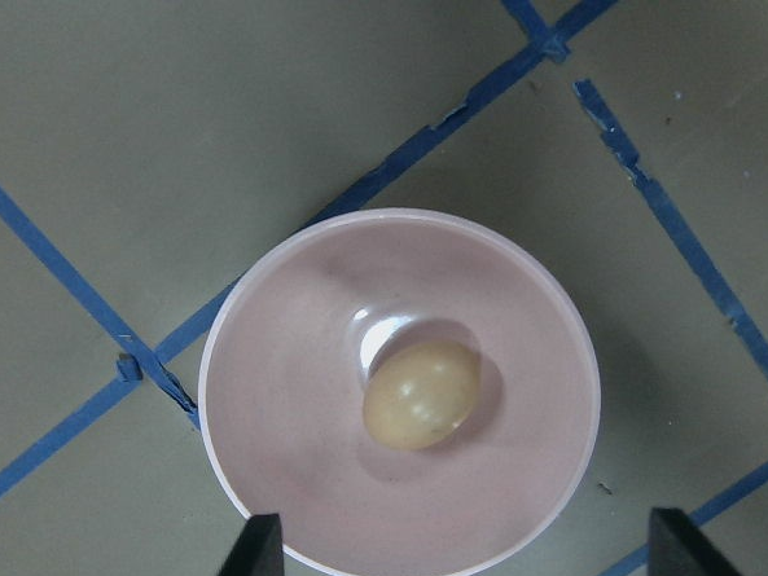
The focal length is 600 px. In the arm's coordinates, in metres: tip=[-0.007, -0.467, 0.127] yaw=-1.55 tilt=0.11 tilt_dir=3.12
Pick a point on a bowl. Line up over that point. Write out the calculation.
Bowl: pixel (363, 285)
Going straight down, the gripper lands at: (444, 403)
Error right in the image ≈ -0.036 m
Error up in the image ≈ 0.046 m
Image right, in the arm's axes = (cos(yaw), sin(yaw)) = (cos(-1.55), sin(-1.55)) = (0.021, -1.000)
Image up, in the arm's axes = (-sin(yaw), cos(yaw)) = (1.000, 0.021)
Move = error right × image right + error up × image up = -0.036 × (0.021, -1.000) + 0.046 × (1.000, 0.021) = (0.045, 0.037) m
New position = tip + move = (-0.007, -0.467) + (0.045, 0.037) = (0.038, -0.430) m
Length of the move = √(0.045² + 0.037²) = 0.058 m
Lined up to begin with (within 0.02 m)? 0.058 ≥ 0.02, so no
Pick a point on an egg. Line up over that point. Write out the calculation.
Egg: pixel (424, 391)
Going straight down, the gripper lands at: (444, 403)
Error right in the image ≈ -0.009 m
Error up in the image ≈ 0.005 m
Image right, in the arm's axes = (cos(yaw), sin(yaw)) = (cos(-1.55), sin(-1.55)) = (0.021, -1.000)
Image up, in the arm's axes = (-sin(yaw), cos(yaw)) = (1.000, 0.021)
Move = error right × image right + error up × image up = -0.009 × (0.021, -1.000) + 0.005 × (1.000, 0.021) = (0.005, 0.009) m
New position = tip + move = (-0.007, -0.467) + (0.005, 0.009) = (-0.002, -0.458) m
Length of the move = √(0.005² + 0.009²) = 0.010 m
Lined up to begin with (within 0.02 m)? 0.010 < 0.02, so yes
